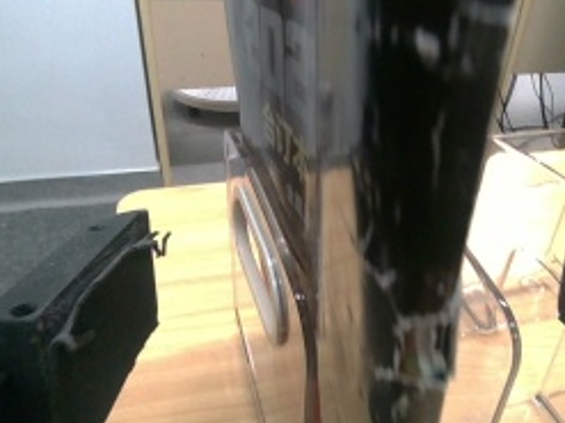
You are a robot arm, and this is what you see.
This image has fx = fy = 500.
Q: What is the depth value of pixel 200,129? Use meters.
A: 1.99
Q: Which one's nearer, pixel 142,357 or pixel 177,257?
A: pixel 142,357
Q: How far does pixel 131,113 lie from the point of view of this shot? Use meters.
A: 1.48
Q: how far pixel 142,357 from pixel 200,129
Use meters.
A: 1.74
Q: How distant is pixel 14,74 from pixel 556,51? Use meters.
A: 1.71
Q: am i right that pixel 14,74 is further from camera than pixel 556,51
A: no
